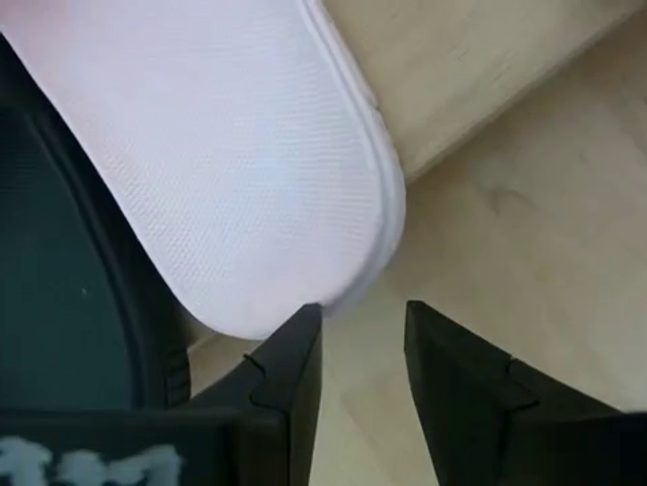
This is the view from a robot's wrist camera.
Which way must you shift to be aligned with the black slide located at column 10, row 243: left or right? Left
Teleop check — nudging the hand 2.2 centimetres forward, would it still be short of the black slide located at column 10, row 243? Yes
